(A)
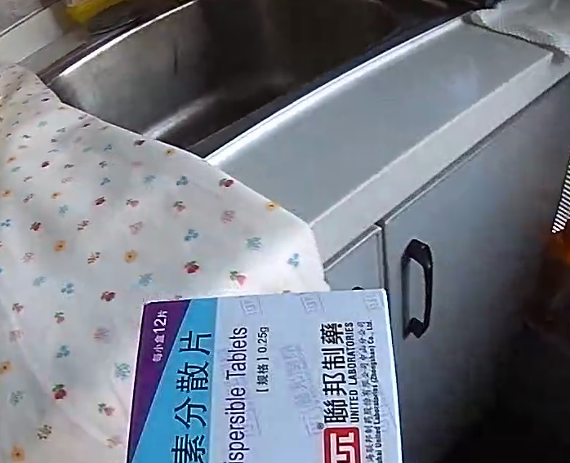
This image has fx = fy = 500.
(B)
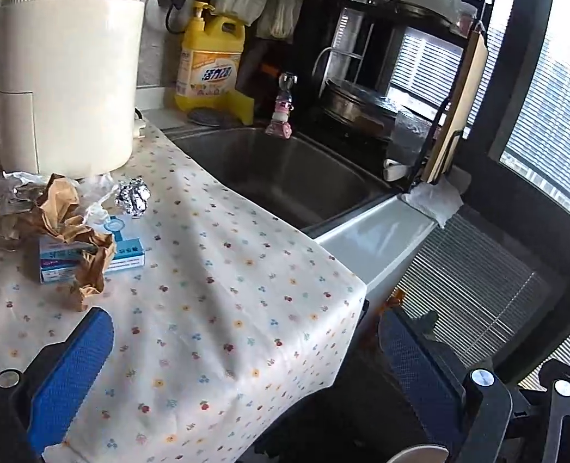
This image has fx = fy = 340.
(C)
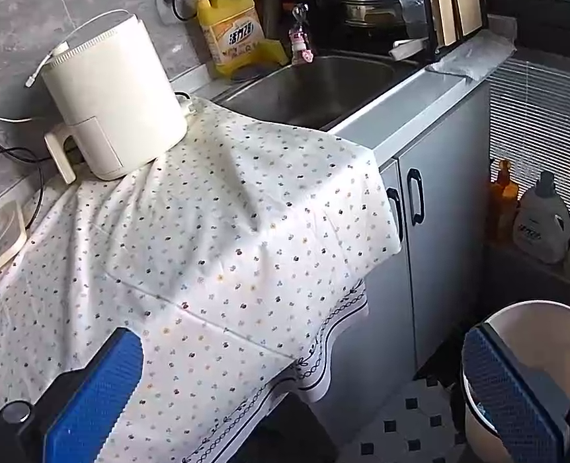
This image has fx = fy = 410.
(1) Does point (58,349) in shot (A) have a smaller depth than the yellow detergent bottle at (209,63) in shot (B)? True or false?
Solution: true
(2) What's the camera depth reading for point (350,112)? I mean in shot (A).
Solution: around 12.8in
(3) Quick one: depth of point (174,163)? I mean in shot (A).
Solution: around 11.8in
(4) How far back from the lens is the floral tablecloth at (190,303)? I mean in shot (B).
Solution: around 11.6in
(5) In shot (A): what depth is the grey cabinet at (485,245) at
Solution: around 18.4in
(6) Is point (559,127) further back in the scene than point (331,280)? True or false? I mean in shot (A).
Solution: true
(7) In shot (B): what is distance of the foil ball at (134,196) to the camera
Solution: around 13.9in
